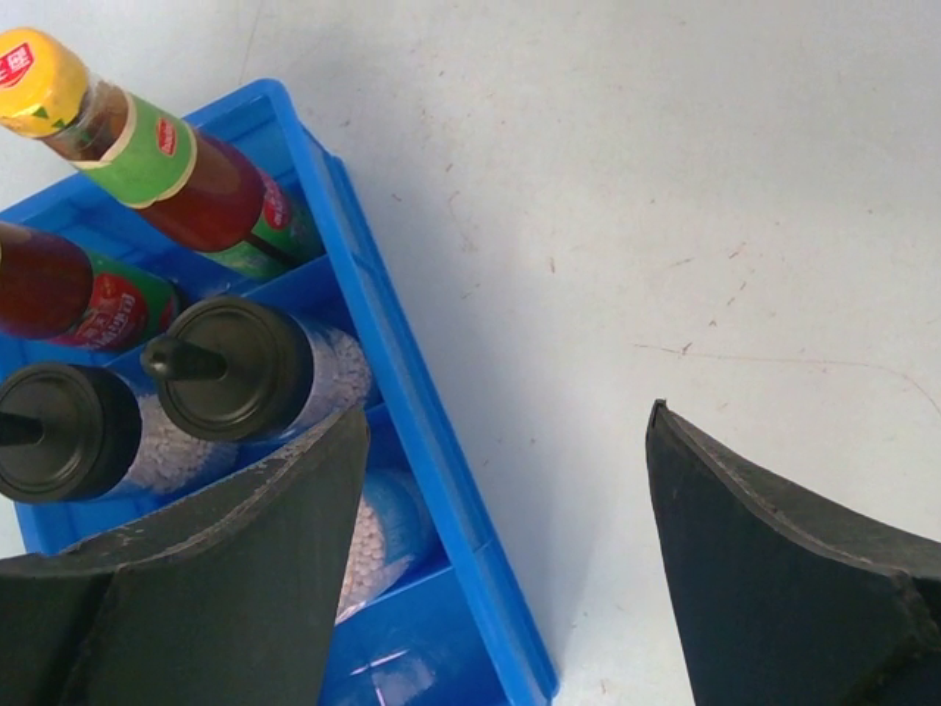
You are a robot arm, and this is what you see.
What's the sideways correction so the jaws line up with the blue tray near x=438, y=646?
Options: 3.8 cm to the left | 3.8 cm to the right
3.8 cm to the left
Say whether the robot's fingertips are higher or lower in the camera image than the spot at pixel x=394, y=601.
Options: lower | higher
higher
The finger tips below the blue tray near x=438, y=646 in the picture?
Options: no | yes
no
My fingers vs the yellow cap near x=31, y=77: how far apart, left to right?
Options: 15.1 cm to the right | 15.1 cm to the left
15.1 cm to the left
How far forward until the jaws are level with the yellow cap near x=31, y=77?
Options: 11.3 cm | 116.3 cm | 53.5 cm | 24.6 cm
11.3 cm
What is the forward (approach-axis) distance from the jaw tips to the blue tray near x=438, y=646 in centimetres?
1.0 cm
